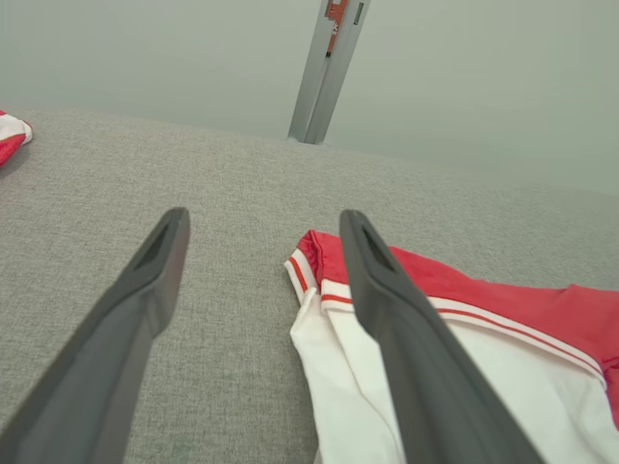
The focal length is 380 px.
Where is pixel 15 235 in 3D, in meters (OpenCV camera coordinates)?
(-0.182, 0.003, 0.210)

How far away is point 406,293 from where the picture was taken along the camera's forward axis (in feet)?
0.266

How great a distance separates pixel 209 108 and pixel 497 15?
1.745 ft

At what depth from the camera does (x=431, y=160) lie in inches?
33.13

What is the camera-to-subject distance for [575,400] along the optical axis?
0.210 metres

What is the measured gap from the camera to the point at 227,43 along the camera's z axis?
0.615 meters

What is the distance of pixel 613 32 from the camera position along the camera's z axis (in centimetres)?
72.6

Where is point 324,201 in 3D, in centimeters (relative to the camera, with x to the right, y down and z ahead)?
(1.3, -2.7, 33.1)

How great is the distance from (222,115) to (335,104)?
21.6 cm

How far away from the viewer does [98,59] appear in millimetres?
586

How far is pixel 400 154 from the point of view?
2.682 feet

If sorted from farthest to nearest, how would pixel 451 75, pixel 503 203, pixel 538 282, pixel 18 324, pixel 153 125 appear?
1. pixel 451 75
2. pixel 503 203
3. pixel 153 125
4. pixel 538 282
5. pixel 18 324

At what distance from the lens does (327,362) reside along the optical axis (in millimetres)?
193

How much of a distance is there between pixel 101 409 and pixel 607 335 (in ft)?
0.971

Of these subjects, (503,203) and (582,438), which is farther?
(503,203)

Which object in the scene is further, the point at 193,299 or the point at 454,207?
the point at 454,207

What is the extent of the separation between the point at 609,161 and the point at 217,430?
1.060 metres

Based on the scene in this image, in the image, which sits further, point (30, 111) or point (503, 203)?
point (503, 203)

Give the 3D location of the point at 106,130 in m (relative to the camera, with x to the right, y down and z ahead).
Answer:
(-0.199, -0.100, 0.343)

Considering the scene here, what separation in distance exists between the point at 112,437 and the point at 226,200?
0.243 metres

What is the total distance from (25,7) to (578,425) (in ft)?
2.623

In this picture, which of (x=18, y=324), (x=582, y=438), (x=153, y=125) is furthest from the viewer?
(x=153, y=125)

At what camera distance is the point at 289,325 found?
22.1cm
